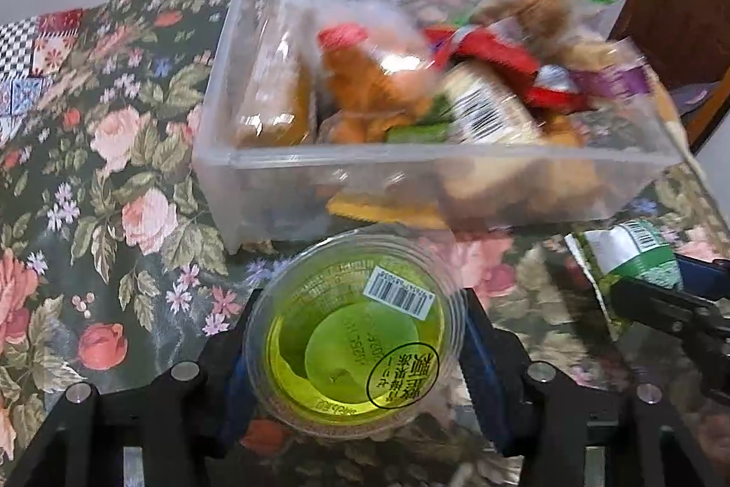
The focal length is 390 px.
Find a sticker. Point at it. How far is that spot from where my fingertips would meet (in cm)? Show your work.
Where the fingertips would meet: pixel (364, 299), depth ≈ 13.1 cm
Sticker: pixel (383, 287), depth ≈ 9.4 cm
Forward = object depth - fingertip depth = 9.4 - 13.1 = -3.7 cm
Right of the fingertips ≈ 0.5 cm
Down from the fingertips ≈ -1.3 cm
Distance = √(forward² + right² + down²) = √((-3.7)² + 0.5² + (-1.3)²) = 4.0 cm
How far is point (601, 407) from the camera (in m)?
0.064
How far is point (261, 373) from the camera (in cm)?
8.7
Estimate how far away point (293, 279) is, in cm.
9.5
